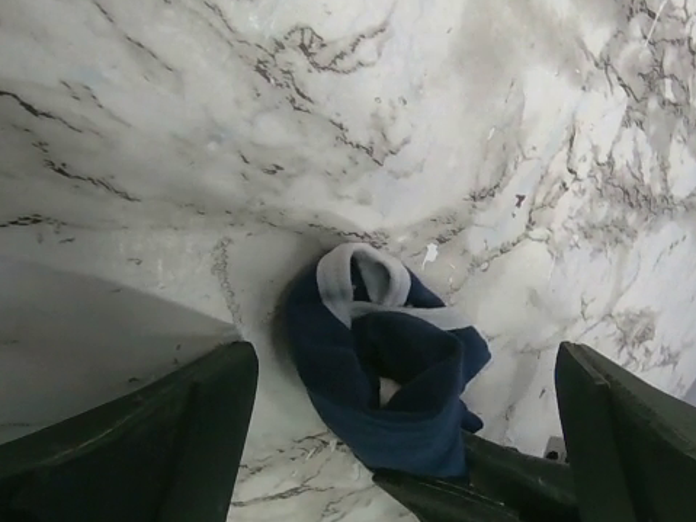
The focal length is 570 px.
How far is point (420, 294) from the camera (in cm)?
18.5
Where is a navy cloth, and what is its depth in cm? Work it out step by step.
Location: (413, 434)
Edge pixels: (351, 448), (404, 314)
Apparent size = √((404 − 351)² + (448 − 314)²) = 144 px
Physical size ≈ 4.1 cm
Distance = focal length × physical size / apparent size = 570 × 4.1 / 144 = 16.2 cm
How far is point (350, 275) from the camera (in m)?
0.161
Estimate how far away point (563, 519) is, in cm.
19.1
